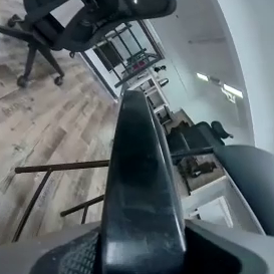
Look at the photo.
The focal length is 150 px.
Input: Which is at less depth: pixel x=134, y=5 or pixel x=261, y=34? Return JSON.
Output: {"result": "pixel x=134, y=5"}
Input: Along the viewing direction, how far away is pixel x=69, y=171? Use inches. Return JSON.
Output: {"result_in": 32.8}
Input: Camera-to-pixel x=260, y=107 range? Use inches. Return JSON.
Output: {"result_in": 101.4}
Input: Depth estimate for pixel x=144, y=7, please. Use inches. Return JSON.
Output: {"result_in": 23.8}
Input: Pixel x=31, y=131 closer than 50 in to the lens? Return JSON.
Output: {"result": true}
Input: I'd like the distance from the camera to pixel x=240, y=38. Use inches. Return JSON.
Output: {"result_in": 77.6}
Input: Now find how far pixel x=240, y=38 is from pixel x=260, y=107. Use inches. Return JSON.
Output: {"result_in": 57.3}
